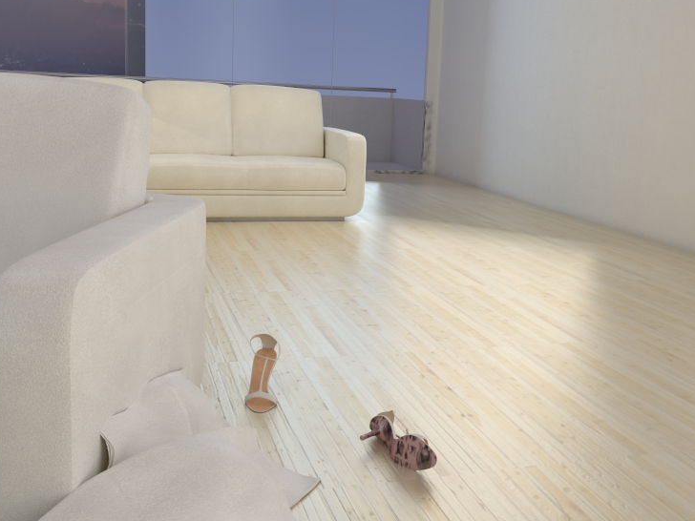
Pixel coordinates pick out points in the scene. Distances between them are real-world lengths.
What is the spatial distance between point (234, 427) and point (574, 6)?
5.35 meters

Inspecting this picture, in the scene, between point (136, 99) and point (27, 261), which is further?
point (136, 99)

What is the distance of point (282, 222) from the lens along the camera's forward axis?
213 inches

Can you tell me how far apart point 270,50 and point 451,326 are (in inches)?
227

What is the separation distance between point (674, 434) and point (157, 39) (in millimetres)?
6885

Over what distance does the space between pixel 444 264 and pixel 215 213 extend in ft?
5.58

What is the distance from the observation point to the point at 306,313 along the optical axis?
3.29m

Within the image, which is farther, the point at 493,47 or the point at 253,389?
the point at 493,47

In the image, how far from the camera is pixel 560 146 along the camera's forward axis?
20.8ft

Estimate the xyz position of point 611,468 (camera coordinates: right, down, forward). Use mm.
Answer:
(626, 495, 1992)

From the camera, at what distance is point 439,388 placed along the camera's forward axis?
2.50 metres

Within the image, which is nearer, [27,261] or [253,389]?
[27,261]

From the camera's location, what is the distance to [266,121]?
586 cm

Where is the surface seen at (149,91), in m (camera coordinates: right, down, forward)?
(-1.32, -1.14, 5.72)

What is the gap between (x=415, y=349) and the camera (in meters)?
2.87

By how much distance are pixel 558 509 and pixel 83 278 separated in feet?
3.60

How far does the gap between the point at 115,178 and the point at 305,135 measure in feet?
13.6

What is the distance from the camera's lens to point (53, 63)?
13548 millimetres

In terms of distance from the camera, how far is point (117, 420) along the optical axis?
58.1 inches

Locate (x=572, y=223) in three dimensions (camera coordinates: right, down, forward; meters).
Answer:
(1.58, -0.26, 5.85)

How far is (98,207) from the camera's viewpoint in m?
1.84

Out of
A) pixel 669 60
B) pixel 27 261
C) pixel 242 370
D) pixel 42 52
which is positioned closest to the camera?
pixel 27 261

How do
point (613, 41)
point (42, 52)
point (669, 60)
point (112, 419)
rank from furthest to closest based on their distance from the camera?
point (42, 52)
point (613, 41)
point (669, 60)
point (112, 419)
